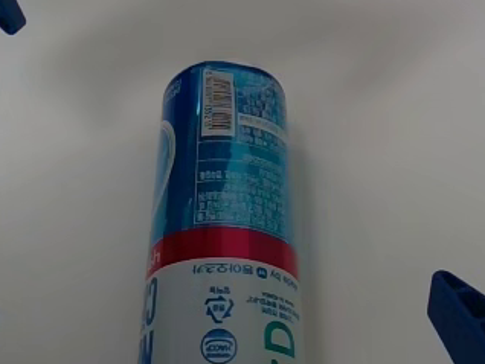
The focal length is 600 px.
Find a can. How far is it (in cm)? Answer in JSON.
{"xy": [220, 320], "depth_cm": 17.4}
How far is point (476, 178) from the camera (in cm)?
25.2
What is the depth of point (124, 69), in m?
0.31
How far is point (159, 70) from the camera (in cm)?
31.1
